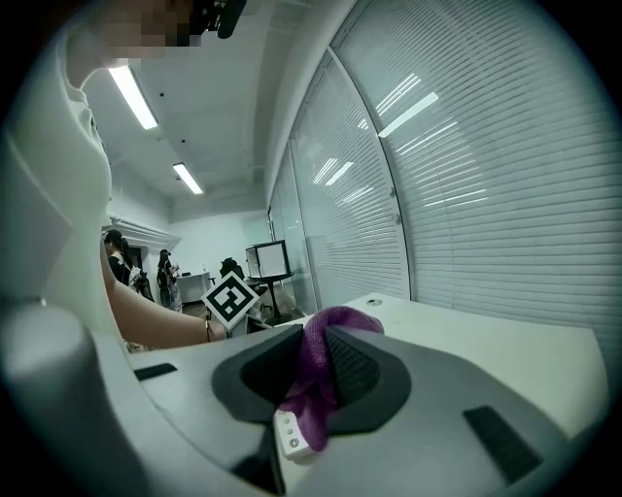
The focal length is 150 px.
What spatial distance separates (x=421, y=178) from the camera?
0.401m

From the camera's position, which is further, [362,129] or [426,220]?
[362,129]

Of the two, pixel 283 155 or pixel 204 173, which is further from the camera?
pixel 204 173

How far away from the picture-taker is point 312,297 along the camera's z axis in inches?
65.89

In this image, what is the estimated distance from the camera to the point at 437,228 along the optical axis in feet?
1.278

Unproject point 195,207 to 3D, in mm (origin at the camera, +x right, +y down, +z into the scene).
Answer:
(-3529, -1370, 3618)

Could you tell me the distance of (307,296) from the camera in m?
1.853

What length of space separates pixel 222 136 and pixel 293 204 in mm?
2317

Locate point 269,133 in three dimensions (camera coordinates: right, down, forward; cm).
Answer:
(-88.1, -240.7, 241.6)

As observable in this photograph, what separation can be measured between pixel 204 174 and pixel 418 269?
468.8cm

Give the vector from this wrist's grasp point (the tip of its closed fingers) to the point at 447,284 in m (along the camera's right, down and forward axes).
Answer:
(0.449, 0.053, 0.274)

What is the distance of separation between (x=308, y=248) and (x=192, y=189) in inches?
128.05

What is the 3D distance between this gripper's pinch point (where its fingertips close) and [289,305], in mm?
2913

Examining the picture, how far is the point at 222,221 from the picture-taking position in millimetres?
3902

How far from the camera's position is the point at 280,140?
1.776m

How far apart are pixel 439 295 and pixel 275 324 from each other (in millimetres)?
2141

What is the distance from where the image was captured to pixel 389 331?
35.5 cm

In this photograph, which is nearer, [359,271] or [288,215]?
[359,271]

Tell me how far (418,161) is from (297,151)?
133.1cm

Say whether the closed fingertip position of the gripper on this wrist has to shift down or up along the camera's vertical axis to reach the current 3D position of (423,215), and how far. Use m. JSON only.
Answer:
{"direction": "up", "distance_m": 0.180}

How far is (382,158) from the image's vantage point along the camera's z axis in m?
0.499

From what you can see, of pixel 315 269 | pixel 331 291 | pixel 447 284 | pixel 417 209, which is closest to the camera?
pixel 447 284

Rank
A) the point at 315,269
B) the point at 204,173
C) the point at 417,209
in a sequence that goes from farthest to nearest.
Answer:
the point at 204,173 → the point at 315,269 → the point at 417,209

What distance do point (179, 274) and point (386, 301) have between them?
16.633ft

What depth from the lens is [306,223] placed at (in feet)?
4.777

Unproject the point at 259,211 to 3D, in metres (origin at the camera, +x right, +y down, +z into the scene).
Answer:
(-1.689, -1.294, 4.310)

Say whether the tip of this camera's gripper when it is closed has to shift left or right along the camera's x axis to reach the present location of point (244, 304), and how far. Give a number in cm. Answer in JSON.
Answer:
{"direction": "left", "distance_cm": 9.3}
